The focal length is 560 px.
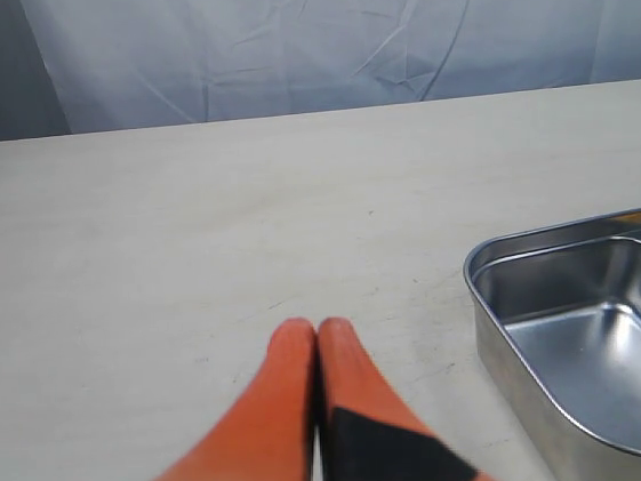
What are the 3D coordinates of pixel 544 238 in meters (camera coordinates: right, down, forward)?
(0.131, -0.002, 0.334)

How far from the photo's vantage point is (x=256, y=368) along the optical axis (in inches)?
13.78

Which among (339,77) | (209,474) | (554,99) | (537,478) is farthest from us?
(339,77)

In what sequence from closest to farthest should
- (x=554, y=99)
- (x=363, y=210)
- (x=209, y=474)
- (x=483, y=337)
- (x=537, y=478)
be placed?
(x=209, y=474) < (x=537, y=478) < (x=483, y=337) < (x=363, y=210) < (x=554, y=99)

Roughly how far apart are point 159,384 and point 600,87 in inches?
23.10

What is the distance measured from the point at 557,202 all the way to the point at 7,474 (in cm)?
42.7

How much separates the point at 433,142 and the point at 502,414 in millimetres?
328

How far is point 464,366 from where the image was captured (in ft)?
1.12

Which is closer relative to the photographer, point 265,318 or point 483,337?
point 483,337

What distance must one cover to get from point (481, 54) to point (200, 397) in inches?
22.01

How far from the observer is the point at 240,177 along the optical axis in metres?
0.55

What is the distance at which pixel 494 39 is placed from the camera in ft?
2.27

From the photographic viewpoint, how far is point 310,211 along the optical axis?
48.7 cm

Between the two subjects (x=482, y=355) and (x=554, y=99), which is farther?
(x=554, y=99)

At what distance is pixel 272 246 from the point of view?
451mm

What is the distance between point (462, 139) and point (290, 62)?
24.8cm

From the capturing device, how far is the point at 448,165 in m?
0.54

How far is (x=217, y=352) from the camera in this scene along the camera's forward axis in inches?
14.27

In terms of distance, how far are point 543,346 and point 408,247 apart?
0.12 m

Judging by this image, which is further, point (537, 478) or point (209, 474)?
point (537, 478)

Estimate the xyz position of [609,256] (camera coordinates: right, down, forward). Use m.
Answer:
(0.176, 0.009, 0.351)

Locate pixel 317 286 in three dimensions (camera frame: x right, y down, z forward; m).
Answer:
(-0.003, 0.033, 0.408)

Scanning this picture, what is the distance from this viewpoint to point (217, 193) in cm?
52.6
